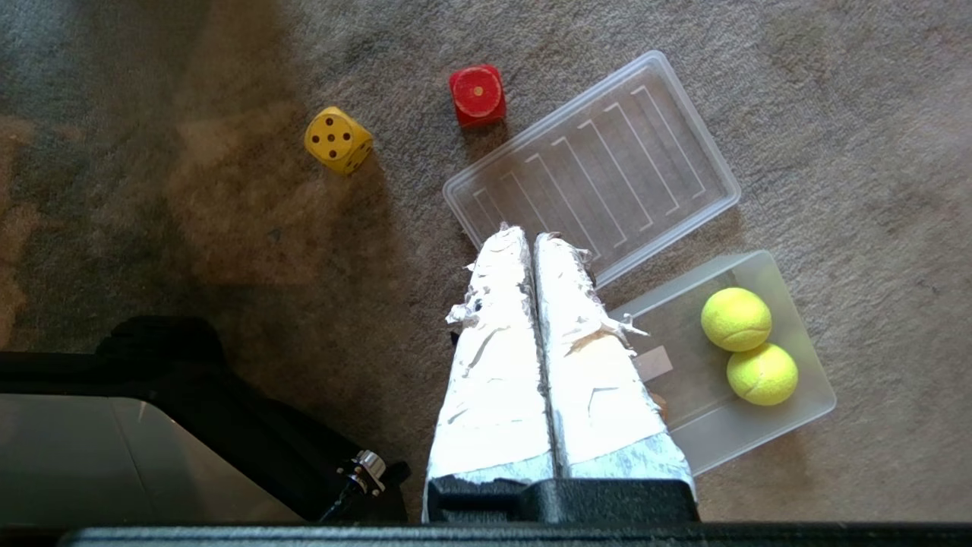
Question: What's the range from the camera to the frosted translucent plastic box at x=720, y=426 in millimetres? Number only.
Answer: 534

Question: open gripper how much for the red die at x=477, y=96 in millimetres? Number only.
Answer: 49

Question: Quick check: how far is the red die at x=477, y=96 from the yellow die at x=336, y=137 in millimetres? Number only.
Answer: 143

